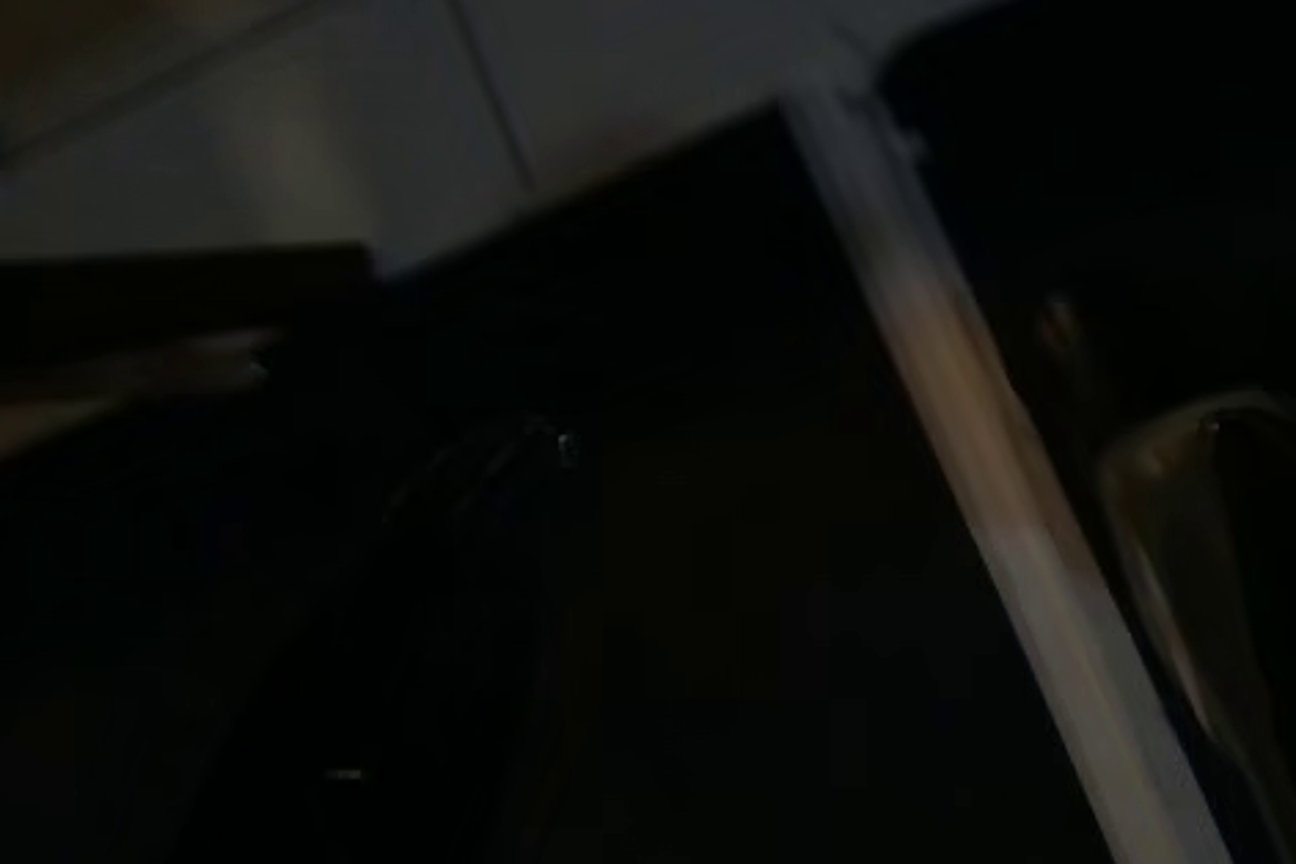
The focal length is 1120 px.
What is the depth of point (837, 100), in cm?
69.0
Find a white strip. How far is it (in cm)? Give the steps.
Location: (1154, 818)
Edge pixels: (981, 550), (1069, 511)
Apparent size = sqrt((1069 - 981)^2 + (550 - 511)^2) = 96 px
Actual size: about 6.0 cm
Depth = focal length * actual size / apparent size = 1120 * 6.0 / 96 = 70.0 cm
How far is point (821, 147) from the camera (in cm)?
69.4
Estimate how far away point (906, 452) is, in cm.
70.6
